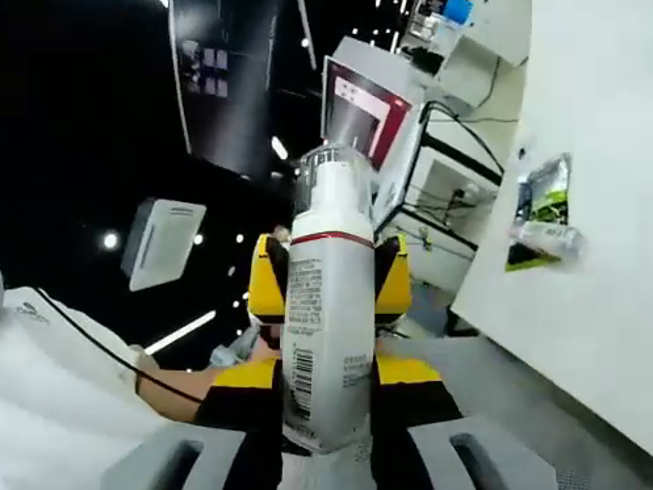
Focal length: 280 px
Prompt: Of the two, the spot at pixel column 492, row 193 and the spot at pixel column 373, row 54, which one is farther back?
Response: the spot at pixel column 373, row 54

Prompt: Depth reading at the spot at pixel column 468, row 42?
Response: roughly 2.56 meters

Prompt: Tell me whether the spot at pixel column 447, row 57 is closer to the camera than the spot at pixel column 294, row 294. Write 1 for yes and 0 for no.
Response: 0

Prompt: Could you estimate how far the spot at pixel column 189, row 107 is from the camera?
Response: roughly 0.71 meters

